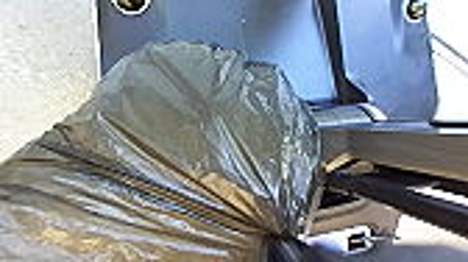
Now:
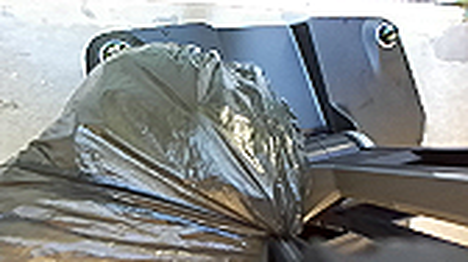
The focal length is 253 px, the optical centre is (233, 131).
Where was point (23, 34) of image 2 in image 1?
out of view
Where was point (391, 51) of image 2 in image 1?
[415, 27]
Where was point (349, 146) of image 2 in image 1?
[362, 117]
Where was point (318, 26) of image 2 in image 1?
out of view
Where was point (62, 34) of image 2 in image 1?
out of view
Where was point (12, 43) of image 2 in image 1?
out of view
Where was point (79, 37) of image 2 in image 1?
out of view
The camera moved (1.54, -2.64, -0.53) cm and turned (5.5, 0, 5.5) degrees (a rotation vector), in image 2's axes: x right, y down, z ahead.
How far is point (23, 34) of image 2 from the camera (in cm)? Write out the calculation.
In image 1: out of view, so can't triangulate
Depth by eye ~ 62.6 cm
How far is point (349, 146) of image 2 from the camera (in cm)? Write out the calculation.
In image 1: (362, 117)
Lens distortion: small
Without the rotation = (362, 117) rotated by (-5.5, 0, -5.5) degrees = (361, 129)
Shift in y = 129 - 146 = -17 px
Pixels from centre = 129 - 131 = -2 px
Depth = (focal length * move down - pixels from centre * move ahead) / shift = (253 * (-2.64) - (-2) * (-0.53)) / (-17) = (-667.92 - 1.06) / (-17) = -668.98 / (-17) = 39.4 cm
